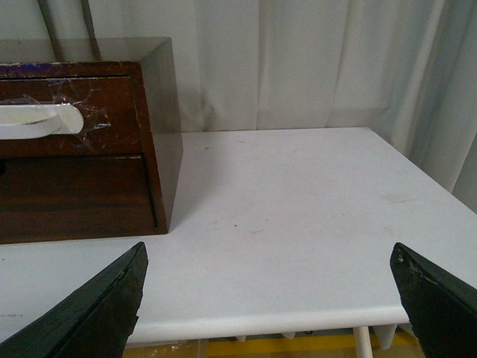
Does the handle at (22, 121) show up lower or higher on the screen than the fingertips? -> Higher
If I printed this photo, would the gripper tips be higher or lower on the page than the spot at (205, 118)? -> Lower
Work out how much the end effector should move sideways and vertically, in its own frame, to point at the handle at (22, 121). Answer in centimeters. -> Left: 22 centimeters / down: 2 centimeters
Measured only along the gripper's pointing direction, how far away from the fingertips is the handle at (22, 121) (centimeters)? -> 20 centimeters
